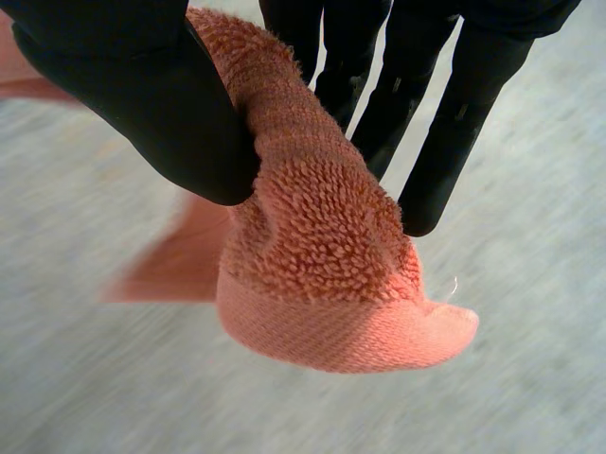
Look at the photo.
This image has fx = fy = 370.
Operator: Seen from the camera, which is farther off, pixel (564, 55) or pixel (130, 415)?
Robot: Pixel (564, 55)
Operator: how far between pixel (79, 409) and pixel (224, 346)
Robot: Approximately 8.0 in
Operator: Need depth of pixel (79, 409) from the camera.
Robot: Approximately 19.3 in
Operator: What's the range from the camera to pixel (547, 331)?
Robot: Approximately 20.1 in
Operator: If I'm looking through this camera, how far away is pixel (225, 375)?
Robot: Approximately 19.9 in
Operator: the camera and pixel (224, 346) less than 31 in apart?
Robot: Yes
